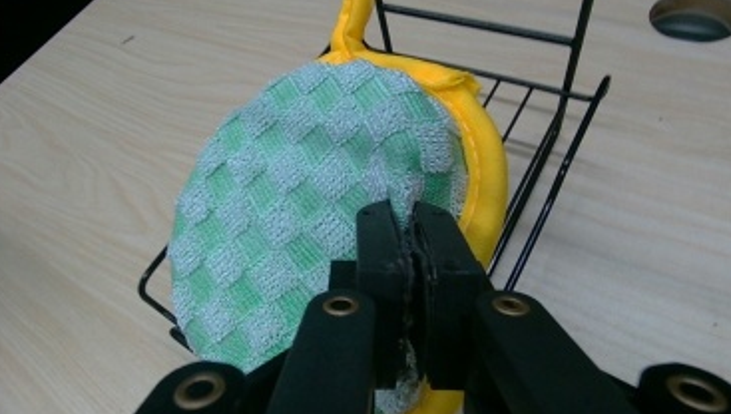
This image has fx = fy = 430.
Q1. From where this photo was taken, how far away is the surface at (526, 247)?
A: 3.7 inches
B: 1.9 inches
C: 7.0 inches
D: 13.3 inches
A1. C: 7.0 inches

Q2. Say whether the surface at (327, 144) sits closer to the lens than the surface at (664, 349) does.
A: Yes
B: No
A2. A: Yes

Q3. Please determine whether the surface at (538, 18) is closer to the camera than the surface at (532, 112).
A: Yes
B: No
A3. B: No

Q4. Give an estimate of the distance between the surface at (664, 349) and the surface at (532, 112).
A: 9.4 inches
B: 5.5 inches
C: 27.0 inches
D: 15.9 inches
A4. B: 5.5 inches

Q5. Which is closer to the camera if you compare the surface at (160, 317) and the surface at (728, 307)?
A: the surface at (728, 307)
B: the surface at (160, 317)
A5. A: the surface at (728, 307)

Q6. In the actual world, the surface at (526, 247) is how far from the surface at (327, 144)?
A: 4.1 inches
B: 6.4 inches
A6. A: 4.1 inches

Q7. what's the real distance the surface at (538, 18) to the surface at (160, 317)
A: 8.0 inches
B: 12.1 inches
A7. B: 12.1 inches

